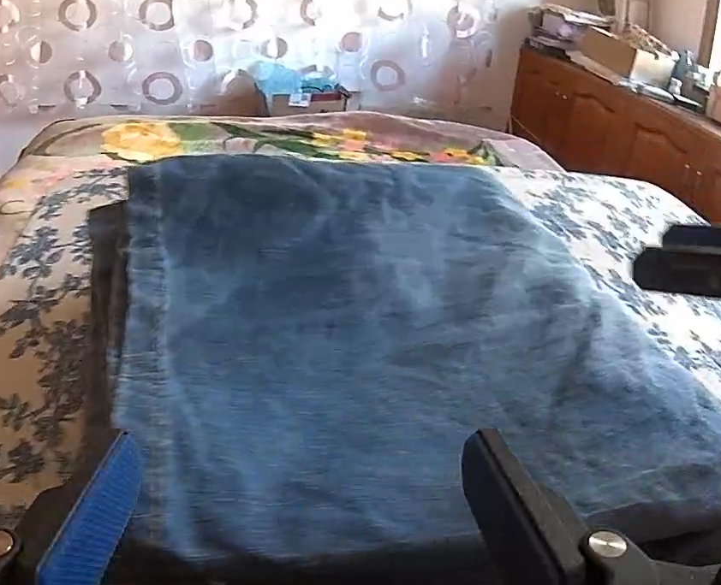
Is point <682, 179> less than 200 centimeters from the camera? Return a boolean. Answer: True
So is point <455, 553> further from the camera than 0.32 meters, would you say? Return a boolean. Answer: False
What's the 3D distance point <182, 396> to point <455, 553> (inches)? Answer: That's roughly 4.0 inches.
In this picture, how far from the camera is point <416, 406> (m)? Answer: Estimated at 0.190 meters.
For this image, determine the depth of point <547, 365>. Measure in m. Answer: Around 0.217 meters.
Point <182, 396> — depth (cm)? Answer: The depth is 17.0 centimeters.
